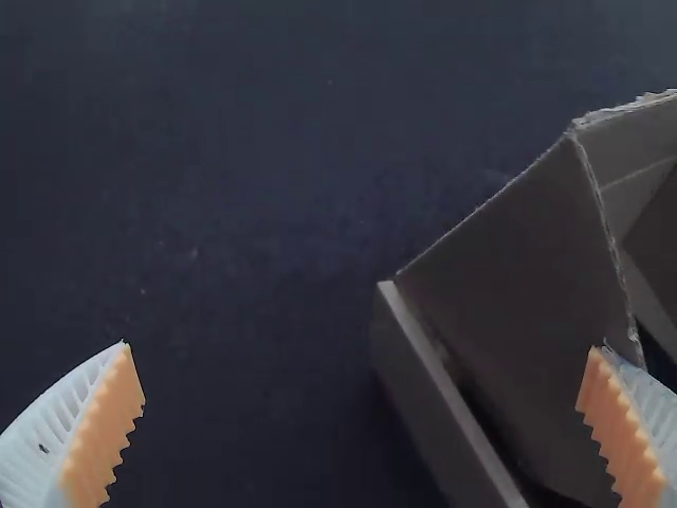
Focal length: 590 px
Prompt: What's the z-distance of the spot at (229, 425) from the camera?
Response: 267 millimetres

Prompt: What distance is the spot at (92, 122) from the camera at?
Response: 371 millimetres

Prompt: Would you say the spot at (273, 25) is behind the spot at (331, 150), depth-wise, from the camera's view? Reply YES or NO.
Response: YES

Prompt: what depth is the spot at (227, 434) at
Response: 265 millimetres

